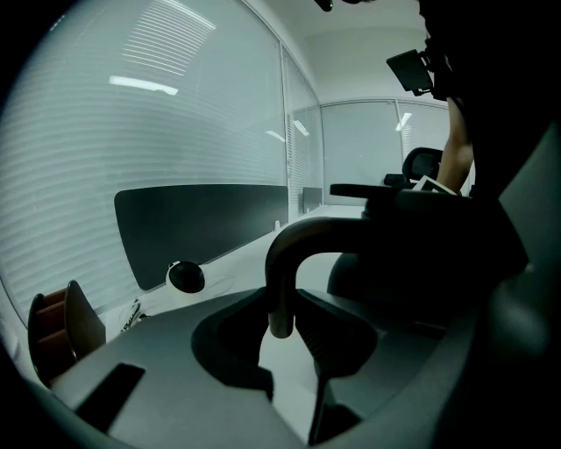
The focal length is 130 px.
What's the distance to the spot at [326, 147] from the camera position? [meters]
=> 1.745
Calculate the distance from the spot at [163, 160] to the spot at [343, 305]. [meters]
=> 0.471
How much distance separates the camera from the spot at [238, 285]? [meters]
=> 0.310
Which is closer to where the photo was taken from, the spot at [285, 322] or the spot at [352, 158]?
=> spot at [285, 322]
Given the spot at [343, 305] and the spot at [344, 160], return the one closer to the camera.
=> spot at [343, 305]
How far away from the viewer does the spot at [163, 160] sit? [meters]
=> 0.273
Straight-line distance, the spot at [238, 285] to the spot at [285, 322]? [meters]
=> 0.254
